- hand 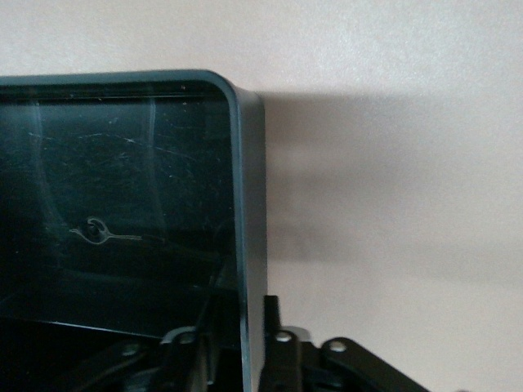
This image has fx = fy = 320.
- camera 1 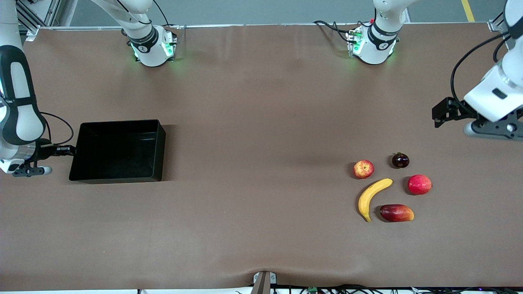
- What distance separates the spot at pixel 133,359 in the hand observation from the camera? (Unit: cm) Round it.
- 10 cm
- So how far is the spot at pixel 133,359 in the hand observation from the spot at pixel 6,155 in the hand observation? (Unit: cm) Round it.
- 22 cm
